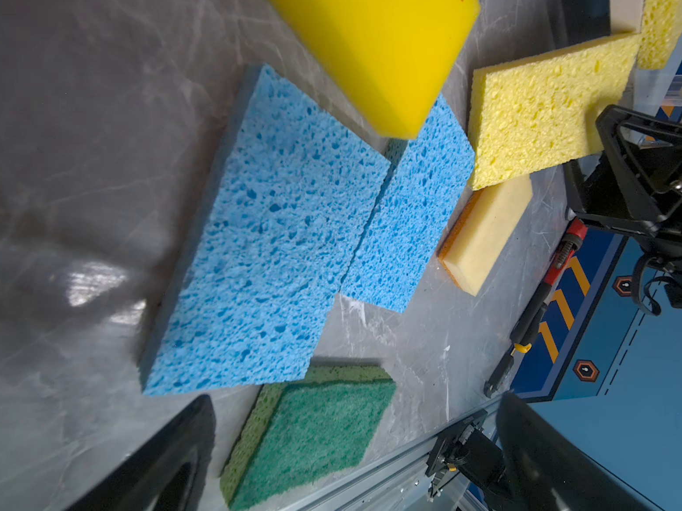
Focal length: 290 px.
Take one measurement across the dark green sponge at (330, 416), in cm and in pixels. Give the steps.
Real span ≈ 12.2 cm
Edge pixels: (230, 457), (393, 392)
Span in the image = sqrt((393 - 230)^2 + (457 - 392)^2) = 175 px
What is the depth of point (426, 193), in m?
0.19
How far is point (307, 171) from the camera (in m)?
0.12
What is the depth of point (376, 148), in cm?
16.5
